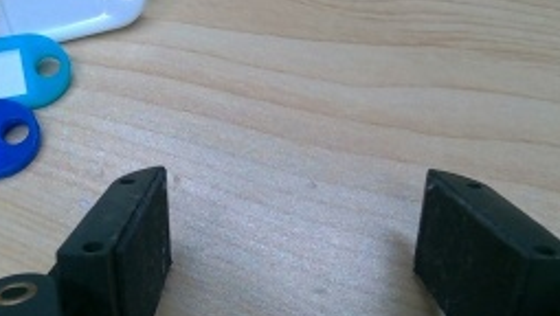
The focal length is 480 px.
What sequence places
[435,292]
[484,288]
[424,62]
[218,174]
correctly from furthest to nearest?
1. [424,62]
2. [218,174]
3. [435,292]
4. [484,288]

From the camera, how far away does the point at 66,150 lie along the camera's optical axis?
0.119 m

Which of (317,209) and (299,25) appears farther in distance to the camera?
(299,25)

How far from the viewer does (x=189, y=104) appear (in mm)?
129

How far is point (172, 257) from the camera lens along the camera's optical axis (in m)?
0.106

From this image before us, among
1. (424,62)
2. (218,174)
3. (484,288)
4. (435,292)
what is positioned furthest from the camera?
(424,62)

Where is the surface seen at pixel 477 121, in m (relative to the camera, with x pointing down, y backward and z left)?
(-0.010, -0.132, -0.053)

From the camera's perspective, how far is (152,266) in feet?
0.269

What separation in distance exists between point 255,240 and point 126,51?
0.228ft

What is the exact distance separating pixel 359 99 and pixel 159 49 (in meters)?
0.059

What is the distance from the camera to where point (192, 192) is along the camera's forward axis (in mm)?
115

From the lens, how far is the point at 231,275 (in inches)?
4.13

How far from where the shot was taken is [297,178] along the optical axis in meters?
0.119

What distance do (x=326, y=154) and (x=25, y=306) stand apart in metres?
0.081

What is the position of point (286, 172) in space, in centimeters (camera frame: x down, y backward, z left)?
(0.4, -12.0, -0.2)

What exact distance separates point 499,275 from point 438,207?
20mm

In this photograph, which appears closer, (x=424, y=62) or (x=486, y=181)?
(x=486, y=181)

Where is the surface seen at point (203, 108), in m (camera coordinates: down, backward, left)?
(-0.013, -0.129, 0.021)

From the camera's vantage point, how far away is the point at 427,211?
0.094 metres

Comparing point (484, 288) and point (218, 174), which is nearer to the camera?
point (484, 288)

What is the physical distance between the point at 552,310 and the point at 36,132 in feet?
0.379

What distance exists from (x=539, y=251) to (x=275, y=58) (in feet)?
0.300

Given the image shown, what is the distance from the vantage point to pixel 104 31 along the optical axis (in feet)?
0.464
